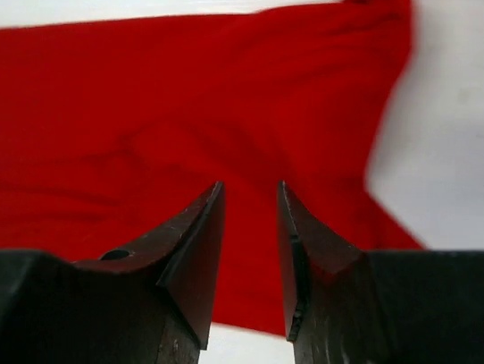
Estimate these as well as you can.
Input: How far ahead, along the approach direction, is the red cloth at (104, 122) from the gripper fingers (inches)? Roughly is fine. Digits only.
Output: 4
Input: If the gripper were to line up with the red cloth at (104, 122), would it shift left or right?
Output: left
